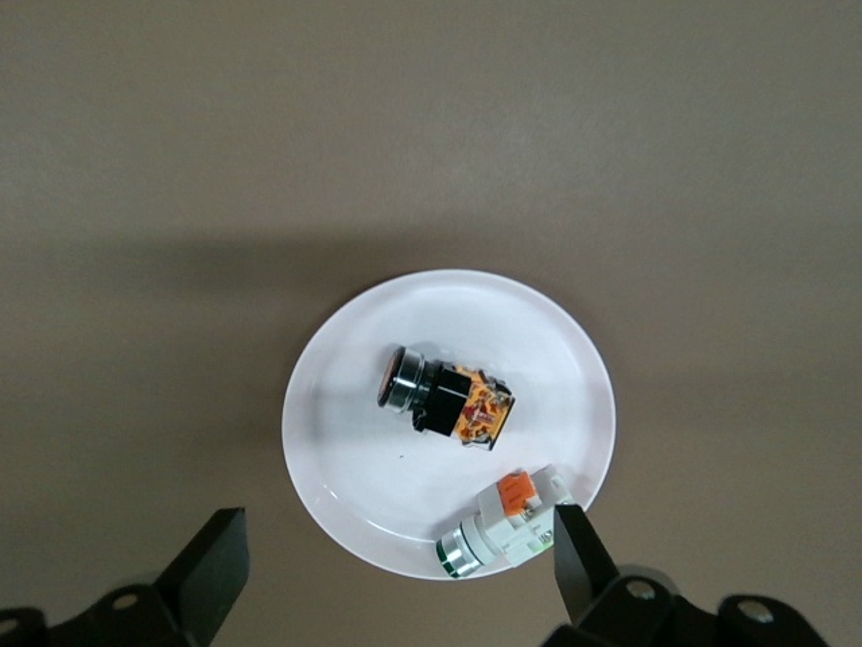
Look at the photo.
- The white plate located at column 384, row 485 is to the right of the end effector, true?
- no
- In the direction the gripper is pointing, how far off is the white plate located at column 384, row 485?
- about 14.1 cm
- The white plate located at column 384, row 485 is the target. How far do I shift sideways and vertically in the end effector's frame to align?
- left by 1.7 cm, down by 5.2 cm
